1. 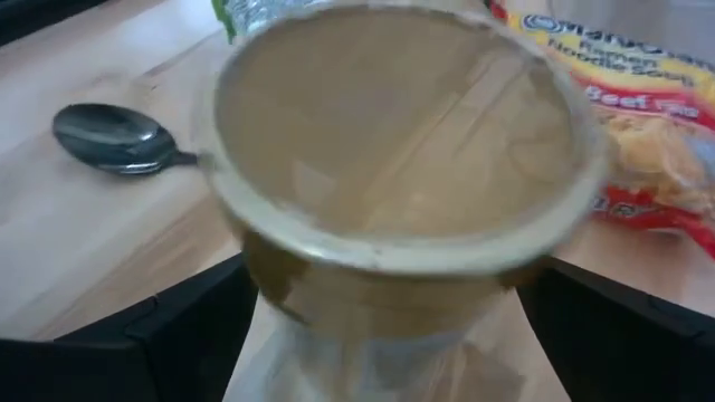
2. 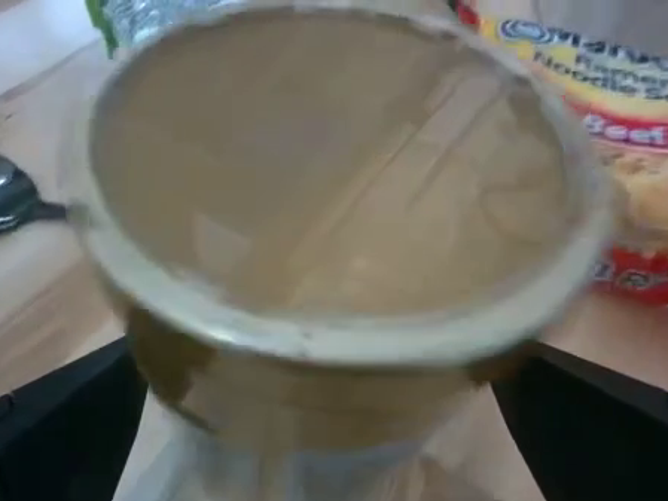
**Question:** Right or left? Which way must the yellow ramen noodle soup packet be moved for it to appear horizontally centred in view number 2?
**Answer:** left

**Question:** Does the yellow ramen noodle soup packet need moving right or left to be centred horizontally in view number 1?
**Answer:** left

